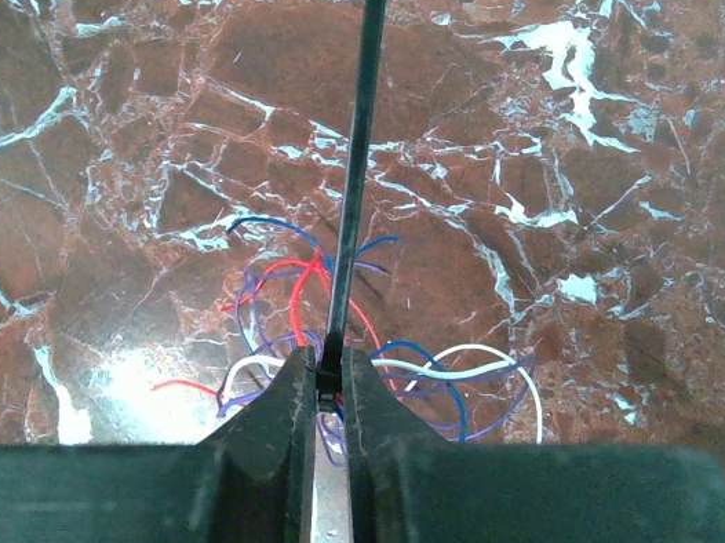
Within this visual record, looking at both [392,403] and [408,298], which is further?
[408,298]

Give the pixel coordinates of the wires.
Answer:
(294,305)

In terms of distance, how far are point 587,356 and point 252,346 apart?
6.97 inches

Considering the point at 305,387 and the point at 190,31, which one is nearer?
the point at 305,387

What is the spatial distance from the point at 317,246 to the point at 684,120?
0.20 m

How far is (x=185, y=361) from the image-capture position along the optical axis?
298 millimetres

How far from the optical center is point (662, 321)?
28.0 centimetres

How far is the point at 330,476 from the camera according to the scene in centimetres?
28.4

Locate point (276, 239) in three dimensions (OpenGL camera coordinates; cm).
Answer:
(-4.8, 1.8, -30.2)

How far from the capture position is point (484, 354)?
285 millimetres

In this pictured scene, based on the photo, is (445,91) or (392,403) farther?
(445,91)

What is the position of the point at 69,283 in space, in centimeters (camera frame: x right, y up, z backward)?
(-17.3, -0.7, -30.9)

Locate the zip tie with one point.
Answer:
[359,137]

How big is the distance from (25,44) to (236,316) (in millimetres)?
220

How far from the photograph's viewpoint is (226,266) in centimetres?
30.2

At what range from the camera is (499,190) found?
29.5 cm

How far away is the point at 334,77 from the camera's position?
31.0cm

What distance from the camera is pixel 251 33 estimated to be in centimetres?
31.8

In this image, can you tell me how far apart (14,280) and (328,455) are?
21.4 cm
